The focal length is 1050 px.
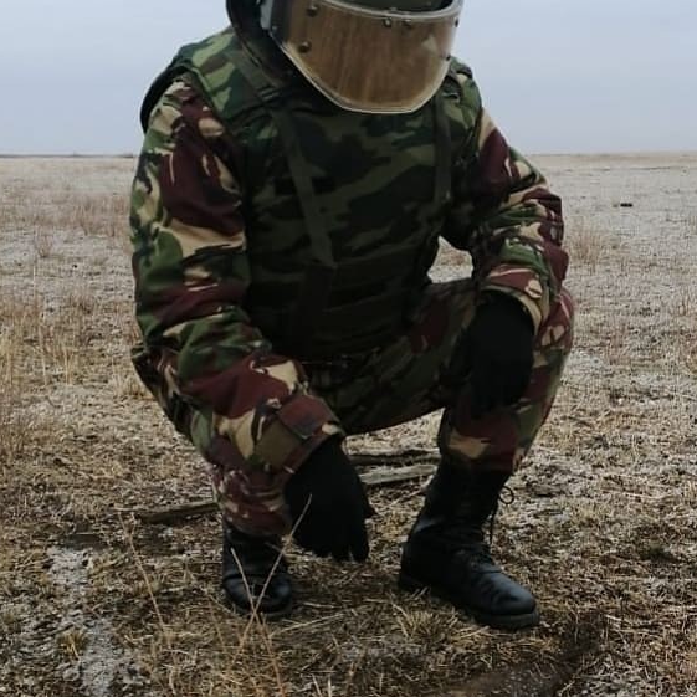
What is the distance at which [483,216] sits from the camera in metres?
2.52

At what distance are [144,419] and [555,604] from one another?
2008 millimetres

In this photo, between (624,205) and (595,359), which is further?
(624,205)

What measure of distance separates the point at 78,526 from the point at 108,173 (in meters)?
27.9

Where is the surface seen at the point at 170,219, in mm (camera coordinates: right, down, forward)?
(-357, -260, 2109)

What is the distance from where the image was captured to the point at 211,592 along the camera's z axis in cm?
254

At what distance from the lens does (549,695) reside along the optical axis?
207 cm

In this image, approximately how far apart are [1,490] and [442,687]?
169 cm

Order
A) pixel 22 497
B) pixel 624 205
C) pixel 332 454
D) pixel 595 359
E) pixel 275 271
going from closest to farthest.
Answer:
pixel 332 454 → pixel 275 271 → pixel 22 497 → pixel 595 359 → pixel 624 205

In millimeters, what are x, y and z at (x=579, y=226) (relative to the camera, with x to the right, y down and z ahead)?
(2656, -1401, 12187)

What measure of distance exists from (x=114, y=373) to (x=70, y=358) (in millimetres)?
386

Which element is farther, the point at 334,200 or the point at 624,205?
the point at 624,205

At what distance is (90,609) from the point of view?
2454 millimetres

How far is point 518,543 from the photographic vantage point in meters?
2.84

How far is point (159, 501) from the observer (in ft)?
10.4

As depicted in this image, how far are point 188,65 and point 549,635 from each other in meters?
1.47

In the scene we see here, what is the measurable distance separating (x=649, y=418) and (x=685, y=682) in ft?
6.78

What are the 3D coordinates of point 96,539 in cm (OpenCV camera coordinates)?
(-69, 52, 286)

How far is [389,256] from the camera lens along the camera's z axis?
94.5 inches

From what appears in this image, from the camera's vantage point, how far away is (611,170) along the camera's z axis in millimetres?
31953

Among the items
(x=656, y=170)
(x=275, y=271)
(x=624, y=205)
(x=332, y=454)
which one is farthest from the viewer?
(x=656, y=170)

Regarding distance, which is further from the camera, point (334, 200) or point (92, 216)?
point (92, 216)

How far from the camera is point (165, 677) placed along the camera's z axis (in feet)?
7.02
